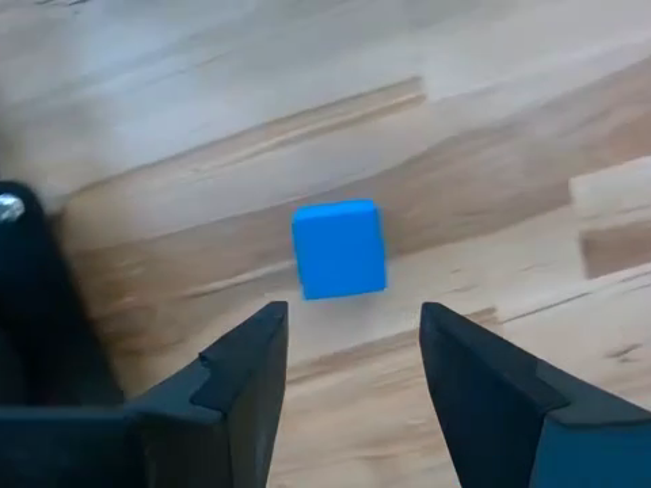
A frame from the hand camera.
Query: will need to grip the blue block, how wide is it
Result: 3.0 cm
